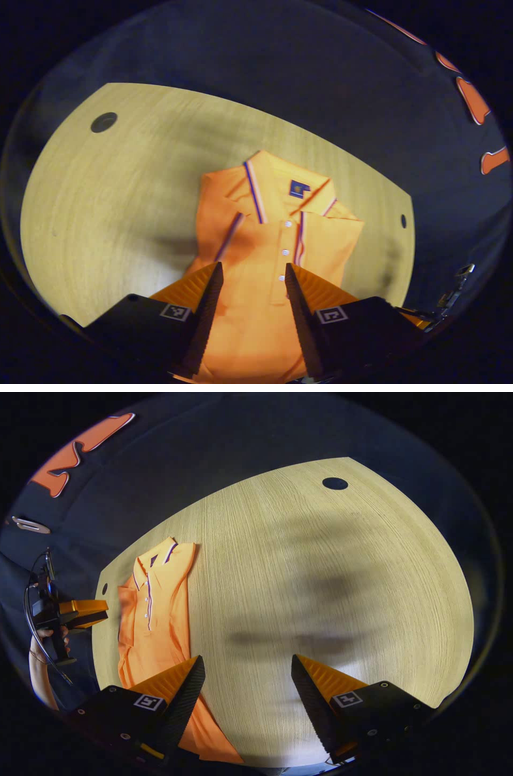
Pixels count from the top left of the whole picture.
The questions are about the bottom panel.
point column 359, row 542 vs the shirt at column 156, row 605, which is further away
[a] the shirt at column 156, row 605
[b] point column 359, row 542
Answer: a
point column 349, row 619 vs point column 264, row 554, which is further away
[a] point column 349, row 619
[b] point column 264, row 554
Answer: b
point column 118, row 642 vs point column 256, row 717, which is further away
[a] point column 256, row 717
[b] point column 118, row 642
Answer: b
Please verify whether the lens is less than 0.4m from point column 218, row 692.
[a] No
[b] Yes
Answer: b
